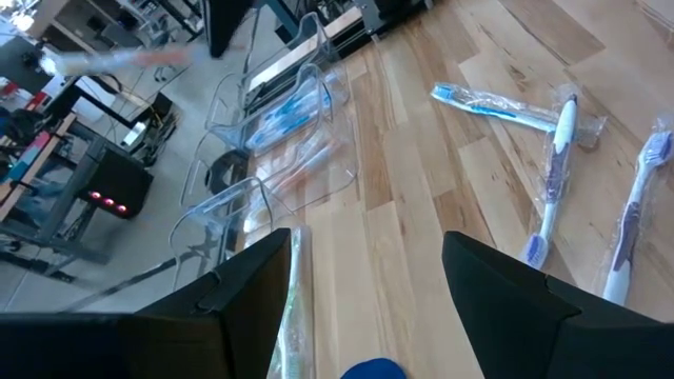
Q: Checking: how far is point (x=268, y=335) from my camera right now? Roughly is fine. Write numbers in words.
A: eight centimetres
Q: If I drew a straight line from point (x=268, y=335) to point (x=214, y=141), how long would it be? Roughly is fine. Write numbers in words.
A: sixty-one centimetres
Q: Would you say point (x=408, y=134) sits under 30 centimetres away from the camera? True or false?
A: false
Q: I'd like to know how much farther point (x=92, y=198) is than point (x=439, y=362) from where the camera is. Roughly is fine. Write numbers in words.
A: two hundred seventy-nine centimetres
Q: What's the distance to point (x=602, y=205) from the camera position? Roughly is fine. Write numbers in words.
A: twenty-eight centimetres
